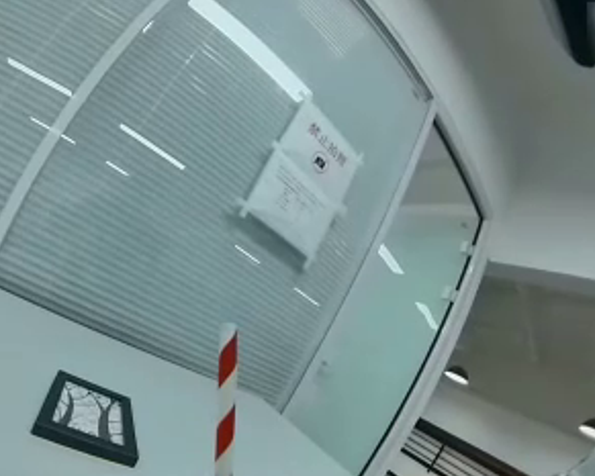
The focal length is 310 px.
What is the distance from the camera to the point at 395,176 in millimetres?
1425

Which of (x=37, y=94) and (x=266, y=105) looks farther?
(x=266, y=105)

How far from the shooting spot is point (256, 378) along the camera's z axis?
3.286ft

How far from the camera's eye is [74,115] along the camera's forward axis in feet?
2.166

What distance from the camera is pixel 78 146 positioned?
669 mm

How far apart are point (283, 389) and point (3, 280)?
0.994 m

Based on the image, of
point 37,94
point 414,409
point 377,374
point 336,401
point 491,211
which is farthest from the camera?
point 491,211

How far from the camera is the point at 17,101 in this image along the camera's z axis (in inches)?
22.48

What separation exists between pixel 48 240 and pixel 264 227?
631 millimetres

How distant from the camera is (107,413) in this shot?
0.274 meters

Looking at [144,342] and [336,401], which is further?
[336,401]

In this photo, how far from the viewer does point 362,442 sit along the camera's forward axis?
153.7 cm

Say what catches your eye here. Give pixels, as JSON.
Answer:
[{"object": "straw", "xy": [225, 468]}]

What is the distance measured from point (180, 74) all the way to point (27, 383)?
871 millimetres

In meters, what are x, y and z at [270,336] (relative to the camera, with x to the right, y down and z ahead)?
(-0.085, 0.335, 1.035)

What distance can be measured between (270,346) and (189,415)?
0.608 metres

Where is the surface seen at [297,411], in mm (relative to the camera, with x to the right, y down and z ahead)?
(28, 749, 1221)

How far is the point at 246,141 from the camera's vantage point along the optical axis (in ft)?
3.175
